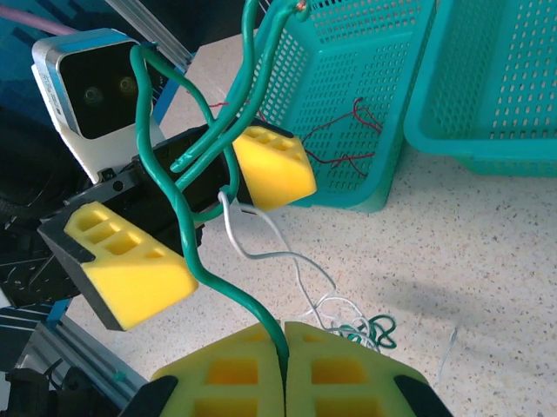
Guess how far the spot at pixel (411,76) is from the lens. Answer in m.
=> 0.318 meters
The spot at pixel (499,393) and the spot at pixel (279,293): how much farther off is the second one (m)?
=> 0.154 meters
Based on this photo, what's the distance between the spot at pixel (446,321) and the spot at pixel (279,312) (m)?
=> 0.186 meters
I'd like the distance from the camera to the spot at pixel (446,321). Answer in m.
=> 0.313 meters
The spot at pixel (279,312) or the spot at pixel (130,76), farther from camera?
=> the spot at pixel (279,312)
